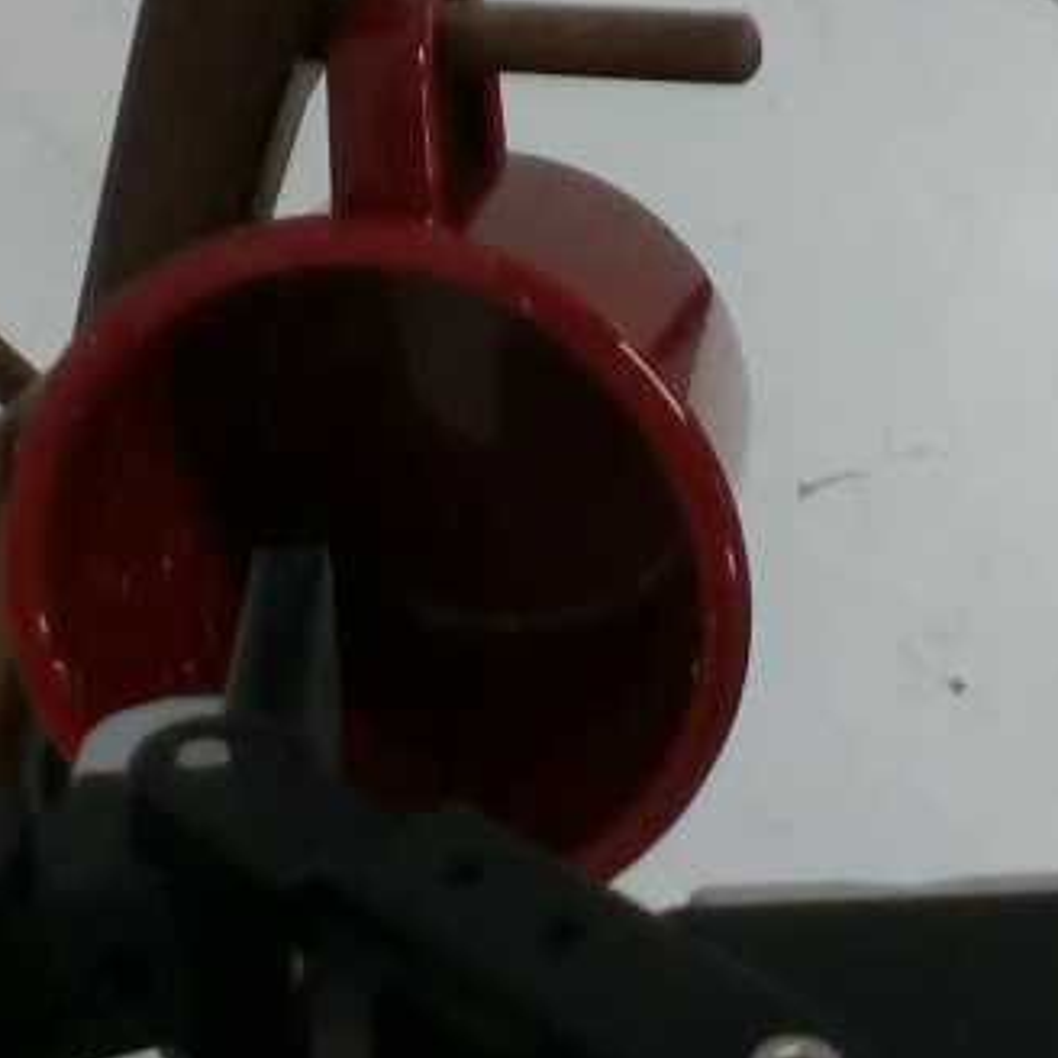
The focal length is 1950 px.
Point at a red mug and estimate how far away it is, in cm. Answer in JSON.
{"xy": [466, 379], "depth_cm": 28.6}
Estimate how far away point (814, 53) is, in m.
0.709
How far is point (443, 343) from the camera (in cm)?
28.3
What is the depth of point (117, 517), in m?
0.260
